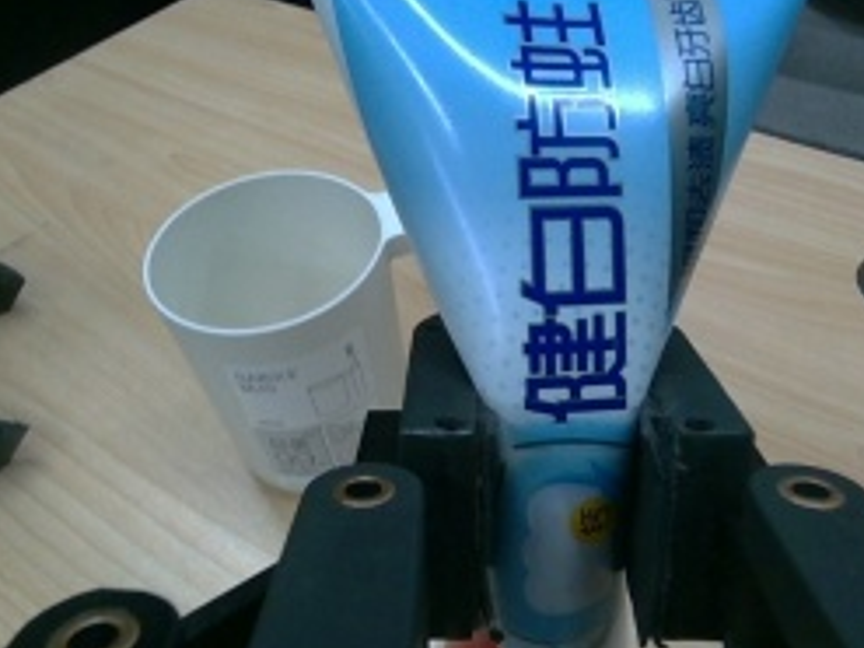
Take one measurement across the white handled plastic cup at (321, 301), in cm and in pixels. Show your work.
True size ≈ 6.7 cm
Edges: (198, 373), (388, 262)
Size in pixels = √((388 − 198)² + (373 − 262)²) = 220 px
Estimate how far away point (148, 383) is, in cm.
32.7
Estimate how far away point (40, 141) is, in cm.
46.4
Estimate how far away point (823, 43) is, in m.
1.707
